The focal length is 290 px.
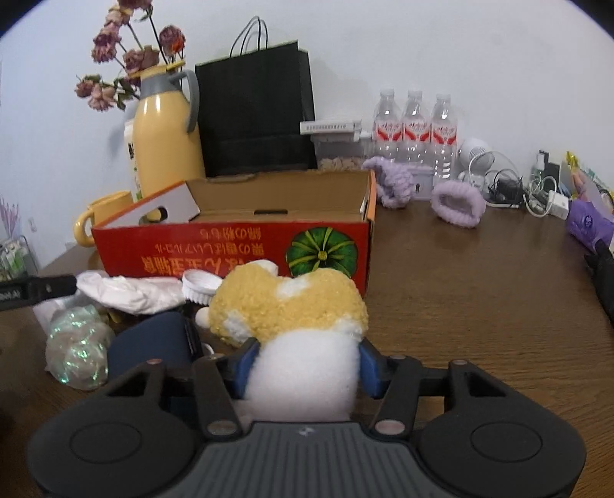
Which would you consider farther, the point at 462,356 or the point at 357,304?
the point at 462,356

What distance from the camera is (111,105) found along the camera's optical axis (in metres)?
0.46

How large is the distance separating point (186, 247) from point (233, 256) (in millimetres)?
50

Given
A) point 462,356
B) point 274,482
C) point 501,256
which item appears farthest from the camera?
point 501,256

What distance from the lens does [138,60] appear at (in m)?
0.38

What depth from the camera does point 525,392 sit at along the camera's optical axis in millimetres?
137

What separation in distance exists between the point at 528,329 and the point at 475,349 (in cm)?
6.5

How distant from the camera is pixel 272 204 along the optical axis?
450 millimetres

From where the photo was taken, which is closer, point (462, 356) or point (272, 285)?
point (272, 285)

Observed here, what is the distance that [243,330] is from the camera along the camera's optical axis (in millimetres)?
142

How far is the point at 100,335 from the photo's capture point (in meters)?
0.16

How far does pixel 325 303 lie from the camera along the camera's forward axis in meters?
0.13

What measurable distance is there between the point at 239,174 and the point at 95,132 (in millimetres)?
660

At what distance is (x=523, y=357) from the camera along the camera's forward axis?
0.16 meters

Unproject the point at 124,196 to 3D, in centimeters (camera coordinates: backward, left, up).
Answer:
(-42.4, 33.1, 14.5)

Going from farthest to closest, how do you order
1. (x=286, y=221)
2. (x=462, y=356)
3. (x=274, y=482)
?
(x=286, y=221), (x=462, y=356), (x=274, y=482)

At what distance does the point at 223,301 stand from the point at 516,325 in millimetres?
229

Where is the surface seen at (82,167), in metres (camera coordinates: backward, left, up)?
(-0.771, 0.855, 0.413)

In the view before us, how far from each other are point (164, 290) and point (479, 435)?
227 millimetres

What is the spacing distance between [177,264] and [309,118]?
0.43 m

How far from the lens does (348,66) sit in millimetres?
505

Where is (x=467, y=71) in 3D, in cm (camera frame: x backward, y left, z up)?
(-44.2, -35.9, 46.2)

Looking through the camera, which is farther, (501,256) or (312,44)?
(312,44)
